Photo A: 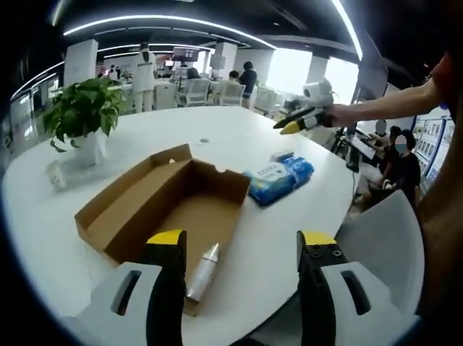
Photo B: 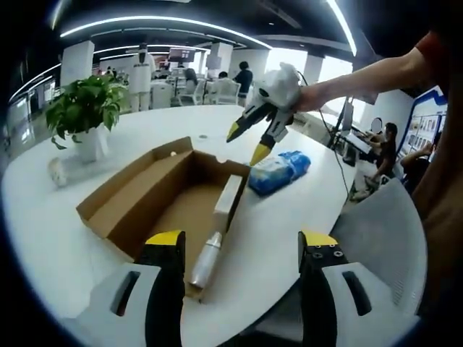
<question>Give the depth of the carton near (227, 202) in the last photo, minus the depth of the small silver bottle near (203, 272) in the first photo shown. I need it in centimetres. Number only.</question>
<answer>8.0</answer>
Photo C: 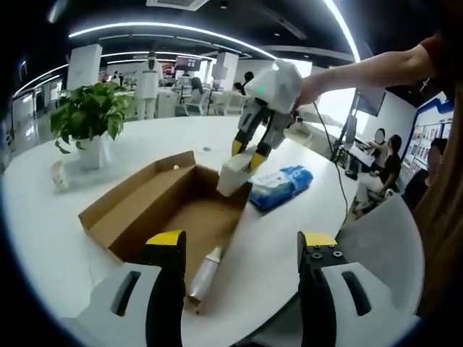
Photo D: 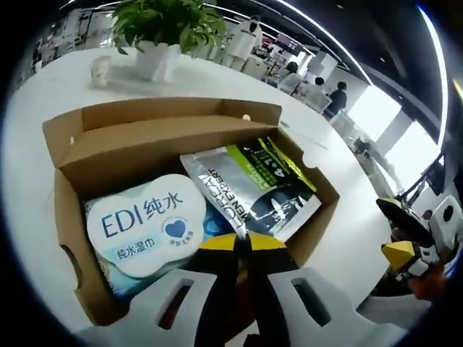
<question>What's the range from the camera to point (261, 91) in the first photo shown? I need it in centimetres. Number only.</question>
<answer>367.9</answer>
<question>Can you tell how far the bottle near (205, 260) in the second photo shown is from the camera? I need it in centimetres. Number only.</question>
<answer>20.9</answer>
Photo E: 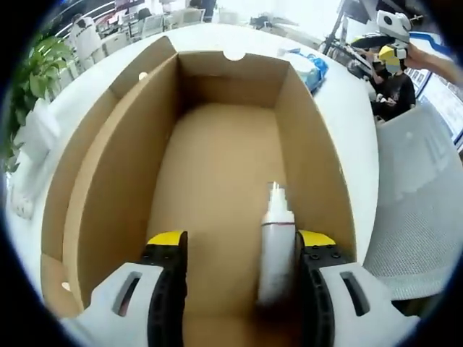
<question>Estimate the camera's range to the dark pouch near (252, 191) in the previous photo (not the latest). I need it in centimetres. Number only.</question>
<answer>15.7</answer>
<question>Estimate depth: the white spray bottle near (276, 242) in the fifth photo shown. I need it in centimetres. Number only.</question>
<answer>11.2</answer>
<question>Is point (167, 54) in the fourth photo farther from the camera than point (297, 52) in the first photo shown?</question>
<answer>No</answer>
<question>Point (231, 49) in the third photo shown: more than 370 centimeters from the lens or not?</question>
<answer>Yes</answer>
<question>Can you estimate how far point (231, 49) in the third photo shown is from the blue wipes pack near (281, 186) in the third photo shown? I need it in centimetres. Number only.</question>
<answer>655.4</answer>
